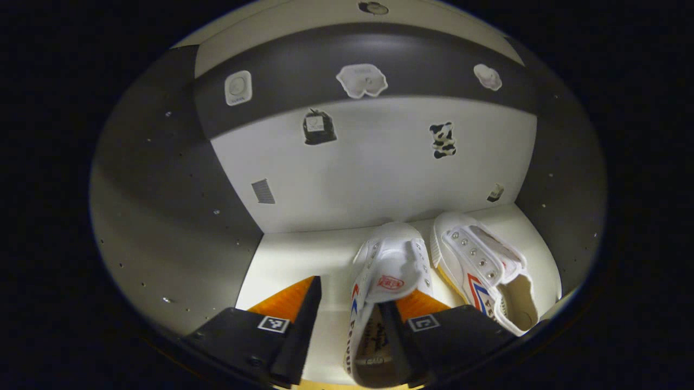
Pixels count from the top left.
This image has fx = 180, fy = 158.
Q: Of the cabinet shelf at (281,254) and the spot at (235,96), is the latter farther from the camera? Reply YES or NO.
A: NO
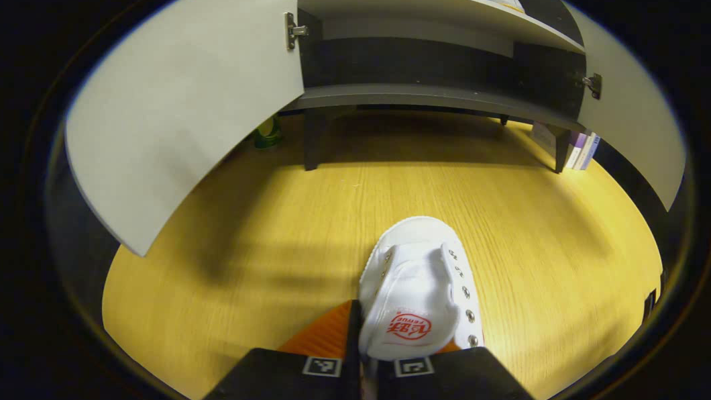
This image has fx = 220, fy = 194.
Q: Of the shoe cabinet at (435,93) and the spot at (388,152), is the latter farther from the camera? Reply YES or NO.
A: YES
